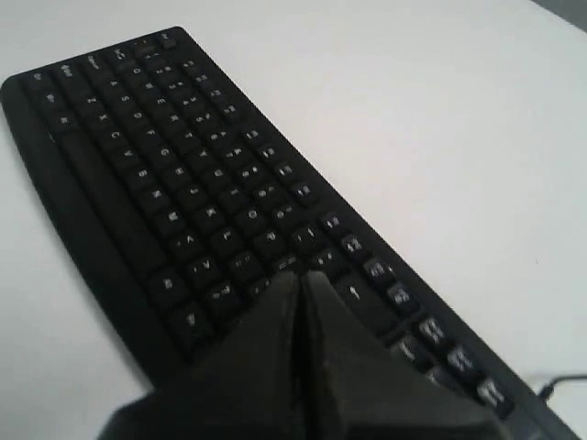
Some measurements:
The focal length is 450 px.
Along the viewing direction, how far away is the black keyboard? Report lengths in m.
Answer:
Roughly 0.261 meters
